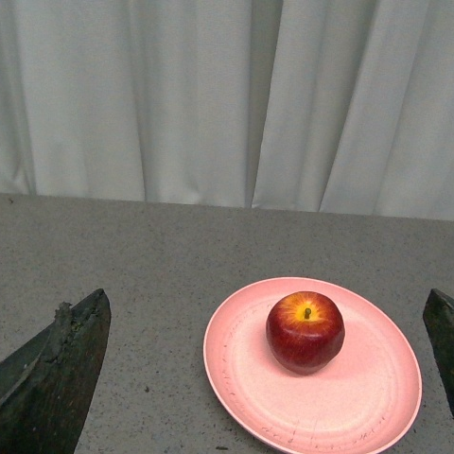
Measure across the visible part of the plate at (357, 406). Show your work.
True size ≈ 22.2 cm
Opposite edges: (205, 365), (417, 365)
Size in the image = 417 − 205 = 212 px
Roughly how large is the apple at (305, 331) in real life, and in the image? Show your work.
True size ≈ 7.8 cm
Opposite edges: (287, 295), (323, 366)
Size in the image = √((323 − 287)² + (366 − 295)²) = 80 px
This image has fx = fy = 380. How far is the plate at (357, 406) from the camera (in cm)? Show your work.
Distance from the camera = focal length × true size ÷ size in the image = 380 × 22.2 ÷ 212 = 39.8 cm
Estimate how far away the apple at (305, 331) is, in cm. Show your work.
Distance from the camera = focal length × true size ÷ size in the image = 380 × 7.8 ÷ 80 = 37.0 cm
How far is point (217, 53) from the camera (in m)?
0.555
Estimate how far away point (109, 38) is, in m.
0.553
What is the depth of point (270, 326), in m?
0.388
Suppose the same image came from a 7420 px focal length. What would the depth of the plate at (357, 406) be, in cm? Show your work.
Distance from the camera = focal length × true size ÷ size in the image = 7420 × 22.2 ÷ 212 = 777.0 cm
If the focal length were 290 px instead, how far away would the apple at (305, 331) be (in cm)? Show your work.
Distance from the camera = focal length × true size ÷ size in the image = 290 × 7.8 ÷ 80 = 28.3 cm
